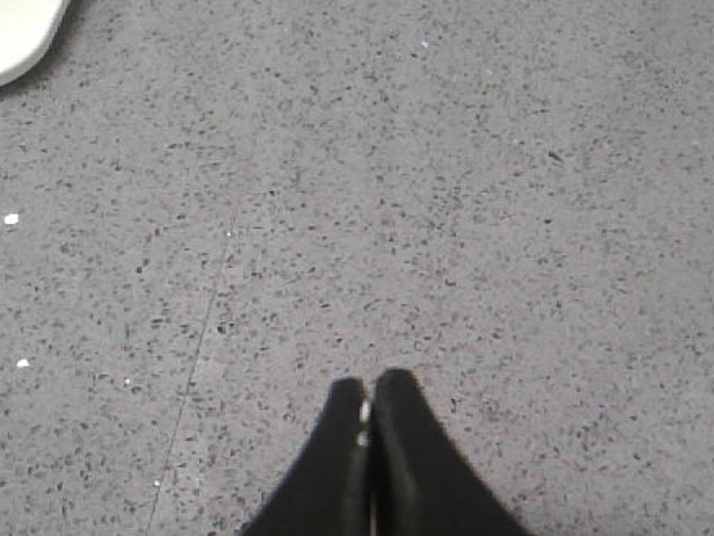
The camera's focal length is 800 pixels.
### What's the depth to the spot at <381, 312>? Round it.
0.29 m

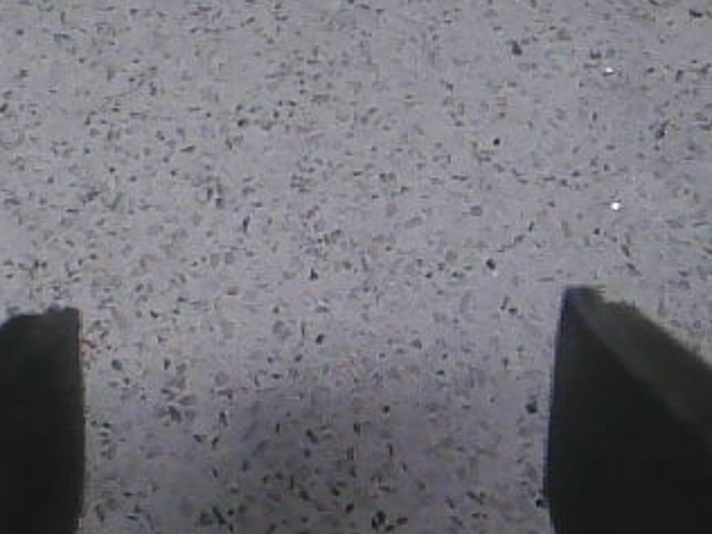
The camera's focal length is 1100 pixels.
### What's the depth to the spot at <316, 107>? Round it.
0.26 m

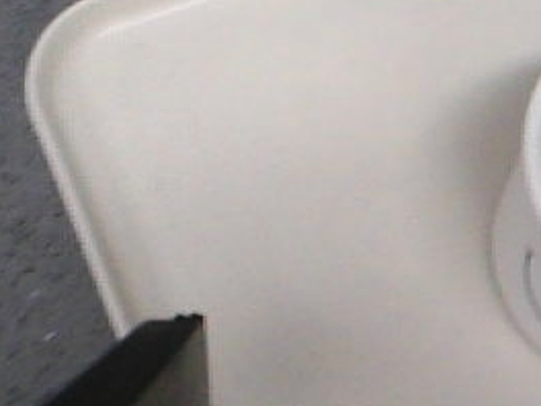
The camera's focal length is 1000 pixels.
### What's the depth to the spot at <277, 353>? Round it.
0.31 m

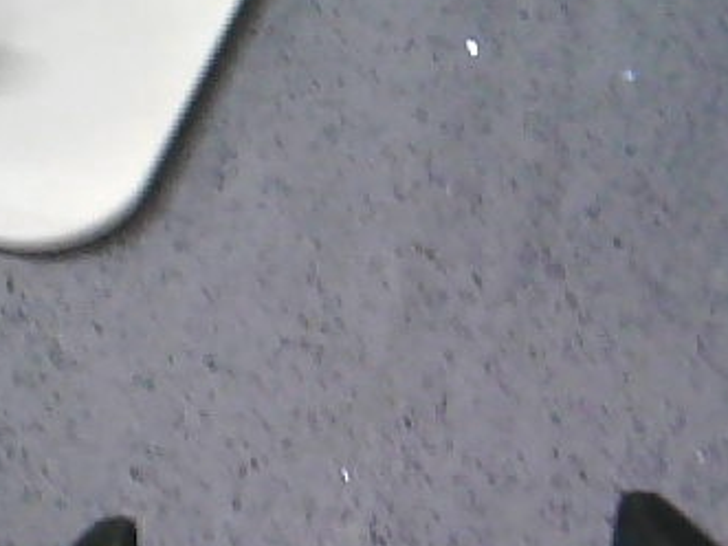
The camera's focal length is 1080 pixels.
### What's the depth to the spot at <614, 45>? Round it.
0.41 m

